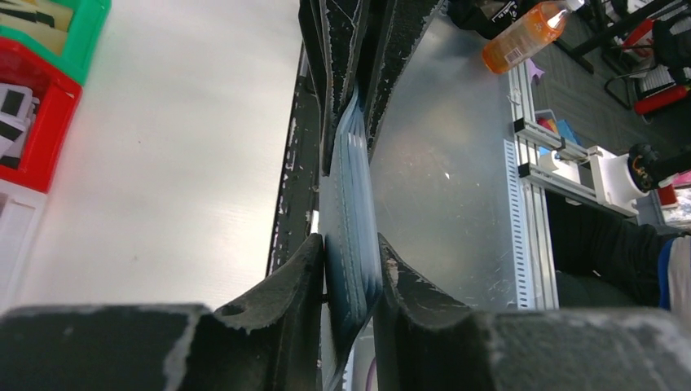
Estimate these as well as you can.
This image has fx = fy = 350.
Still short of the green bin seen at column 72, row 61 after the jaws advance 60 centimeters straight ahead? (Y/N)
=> N
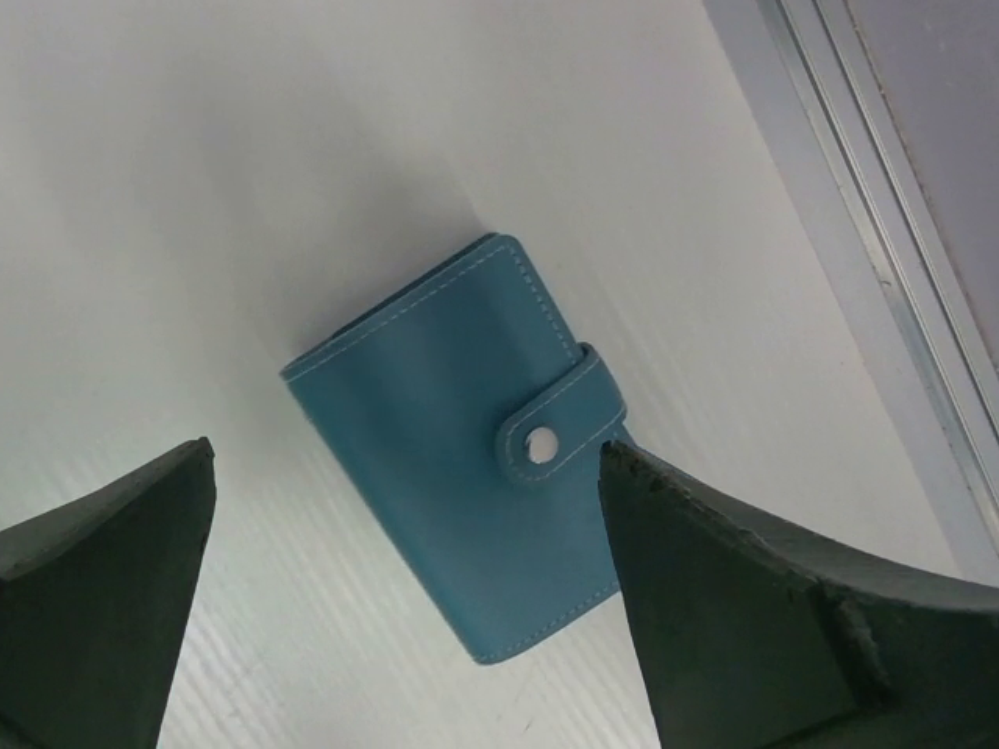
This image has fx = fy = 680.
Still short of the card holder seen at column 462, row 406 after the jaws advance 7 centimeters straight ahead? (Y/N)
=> N
